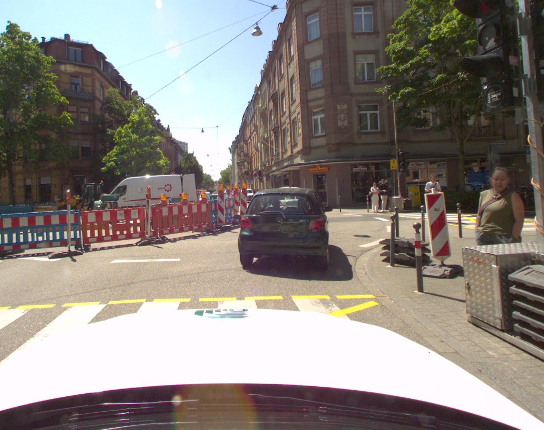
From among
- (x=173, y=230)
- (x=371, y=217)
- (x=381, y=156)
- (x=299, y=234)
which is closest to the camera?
(x=299, y=234)

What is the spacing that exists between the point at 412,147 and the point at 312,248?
21.5 metres

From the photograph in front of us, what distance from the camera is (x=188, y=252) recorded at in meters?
7.72

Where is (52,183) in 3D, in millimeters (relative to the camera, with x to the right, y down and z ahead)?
(-23379, -3142, 31556)

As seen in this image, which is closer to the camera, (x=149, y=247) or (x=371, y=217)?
(x=149, y=247)

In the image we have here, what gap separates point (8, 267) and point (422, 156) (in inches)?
931

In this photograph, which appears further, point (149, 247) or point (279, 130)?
point (279, 130)

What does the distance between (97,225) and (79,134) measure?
77.7 feet

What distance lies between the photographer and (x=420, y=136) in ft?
80.9

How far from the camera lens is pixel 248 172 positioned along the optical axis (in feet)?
212

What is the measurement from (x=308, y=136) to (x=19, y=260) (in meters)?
20.8

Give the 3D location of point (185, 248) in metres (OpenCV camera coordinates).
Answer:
(-2.19, 0.83, 8.05)

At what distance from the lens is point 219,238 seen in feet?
32.0

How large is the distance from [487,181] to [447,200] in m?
16.1

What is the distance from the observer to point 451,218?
14431 mm

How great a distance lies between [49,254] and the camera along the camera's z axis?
26.0ft

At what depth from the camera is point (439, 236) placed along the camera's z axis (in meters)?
6.17

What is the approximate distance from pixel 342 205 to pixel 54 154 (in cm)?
2430

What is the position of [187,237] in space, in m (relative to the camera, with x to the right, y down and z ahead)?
(-2.64, 0.69, 9.97)

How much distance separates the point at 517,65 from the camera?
3.28 meters

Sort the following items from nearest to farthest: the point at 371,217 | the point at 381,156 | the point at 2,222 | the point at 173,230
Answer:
the point at 2,222, the point at 173,230, the point at 371,217, the point at 381,156

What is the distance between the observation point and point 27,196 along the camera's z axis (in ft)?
109

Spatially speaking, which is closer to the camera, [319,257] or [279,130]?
[319,257]
